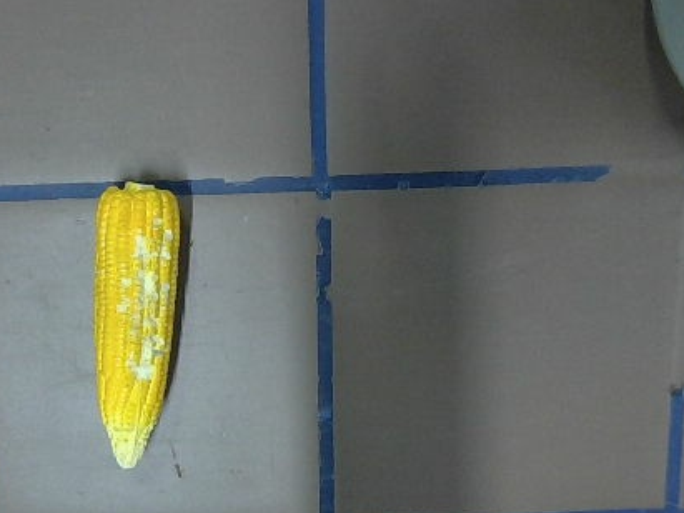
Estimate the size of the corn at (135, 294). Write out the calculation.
Physical size ≈ 17.9 cm
Edge pixels: (130, 467), (139, 184)
Size in pixels = √((139 - 130)² + (467 - 184)²) = 283 px
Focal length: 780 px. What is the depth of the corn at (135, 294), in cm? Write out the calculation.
Depth = focal length · physical size / size in pixels = 780 · 17.9 / 283 = 49.3 cm
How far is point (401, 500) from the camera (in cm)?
53.7
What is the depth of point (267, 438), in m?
0.527
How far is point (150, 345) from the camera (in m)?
0.472
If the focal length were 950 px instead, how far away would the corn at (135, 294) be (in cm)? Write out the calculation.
Depth = focal length · physical size / size in pixels = 950 · 17.9 / 283 = 60.1 cm
